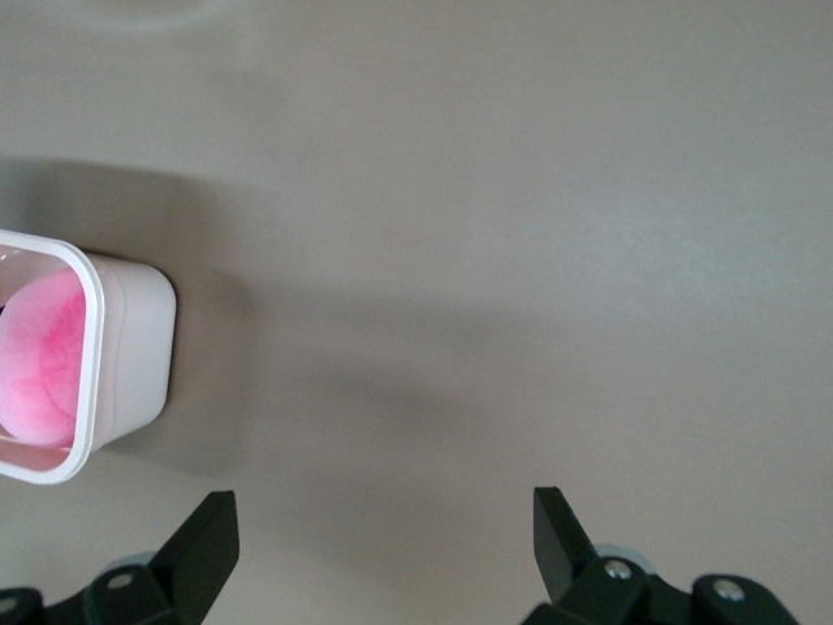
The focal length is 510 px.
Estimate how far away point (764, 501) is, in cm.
45.9
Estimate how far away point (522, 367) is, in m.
0.506
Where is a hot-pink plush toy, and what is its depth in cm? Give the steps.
Position in the image: (42, 319)
Edge pixels: (42, 276), (42, 444)
Span in pixels = 444 - 276 = 168 px
Physical span ≈ 17.3 cm
Distance from the camera = focal length * physical span / span in pixels = 510 * 17.3 / 168 = 52.5 cm
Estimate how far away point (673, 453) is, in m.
0.476
